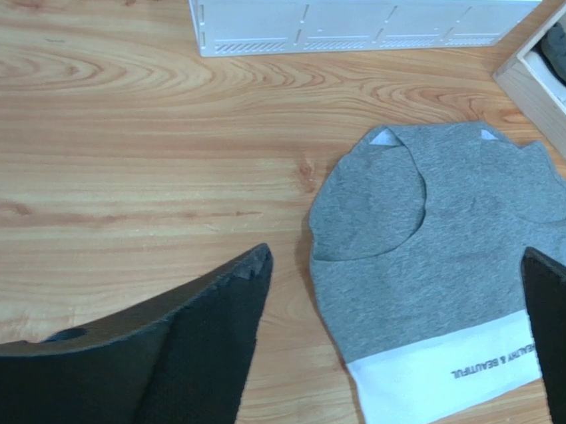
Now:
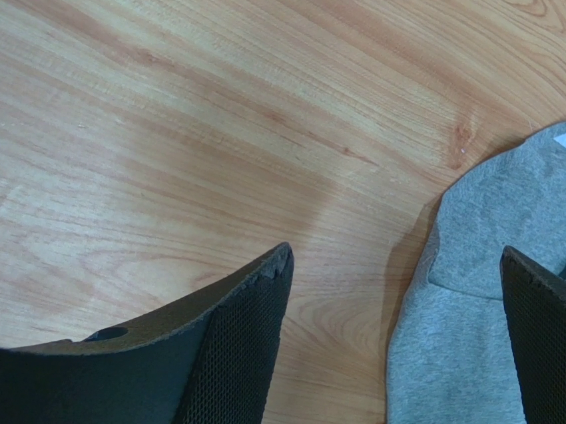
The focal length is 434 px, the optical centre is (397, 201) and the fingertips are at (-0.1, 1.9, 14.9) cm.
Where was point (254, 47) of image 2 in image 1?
[161, 186]
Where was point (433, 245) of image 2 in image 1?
[314, 240]
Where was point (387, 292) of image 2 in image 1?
[304, 279]
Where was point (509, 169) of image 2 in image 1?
[342, 175]
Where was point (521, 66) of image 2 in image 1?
[323, 115]
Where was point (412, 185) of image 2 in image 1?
[288, 213]
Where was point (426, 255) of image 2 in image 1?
[314, 247]
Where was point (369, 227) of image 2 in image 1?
[272, 248]
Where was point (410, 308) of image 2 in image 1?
[315, 279]
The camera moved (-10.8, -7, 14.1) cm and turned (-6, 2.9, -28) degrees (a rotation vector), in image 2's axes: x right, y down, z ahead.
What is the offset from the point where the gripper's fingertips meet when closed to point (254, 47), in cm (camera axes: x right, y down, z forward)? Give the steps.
Same point in image 1: (161, 186)
Lens distortion: small
With the camera's turn undone = (161, 186) rotated by (6, -2.9, 28) degrees = (175, 20)
Shift in x = 175 - 254 = -79 px
Pixels from centre = 175 - 397 = -222 px
Depth = (focal length * move right - pixels from centre * move ahead) / shift = (434 * (-10.8) - (-222) * 14.1) / (-79) = (-4687.2 - (-3130.2)) / (-79) = -1557 / (-79) = 19.7 cm
Right of the camera = (x - centre x) * depth / focal length = (254 - 397) * 19.7 / 434 = -6.5 cm
Down from the camera = (y - centre y) * depth / focal length = (47 - 201) * 19.7 / 434 = -7.0 cm
Offset = (right, down, depth) - fingertips = (-6.5, -7.0, 19.7) - (-0.1, 1.9, 14.9) = (-6.4, -8.9, 4.8) cm
Between the fingers? no
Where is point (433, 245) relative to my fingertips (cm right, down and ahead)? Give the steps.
Same point in image 1: (314, 240)
Lens distortion: small
With the camera's turn undone = (314, 240) rotated by (6, -2.9, 28) degrees = (294, 147)
Shift in x = 294 - 433 = -139 px
Pixels from centre = 294 - 397 = -103 px
Depth = (focal length * move right - pixels from centre * move ahead) / shift = (434 * (-10.8) - (-103) * 14.1) / (-139) = (-4687.2 - (-1452.3)) / (-139) = -3234.9 / (-139) = 23.3 cm
Right of the camera = (x - centre x) * depth / focal length = (433 - 397) * 23.3 / 434 = 1.9 cm
Down from the camera = (y - centre y) * depth / focal length = (245 - 201) * 23.3 / 434 = 2.4 cm
Offset = (right, down, depth) - fingertips = (1.9, 2.4, 23.3) - (-0.1, 1.9, 14.9) = (2.0, 0.5, 8.4) cm
Between the fingers? no
